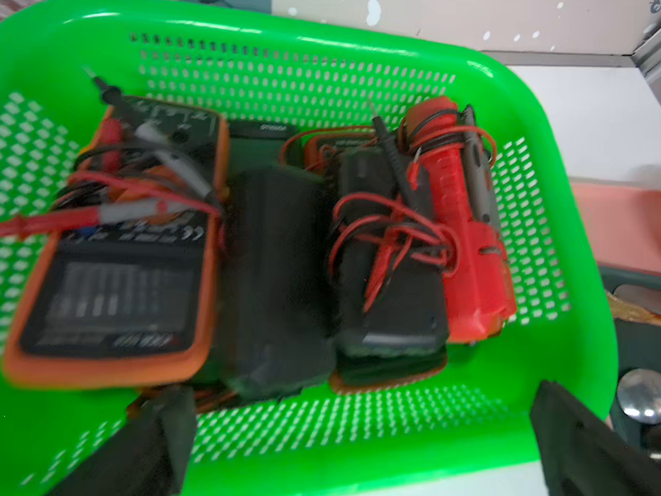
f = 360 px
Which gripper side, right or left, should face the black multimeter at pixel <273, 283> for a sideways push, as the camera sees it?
left
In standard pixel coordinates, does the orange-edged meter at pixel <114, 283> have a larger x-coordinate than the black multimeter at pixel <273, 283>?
no
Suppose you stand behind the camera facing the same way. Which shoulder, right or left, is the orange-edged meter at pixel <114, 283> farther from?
right
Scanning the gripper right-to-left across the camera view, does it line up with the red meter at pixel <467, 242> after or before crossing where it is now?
before
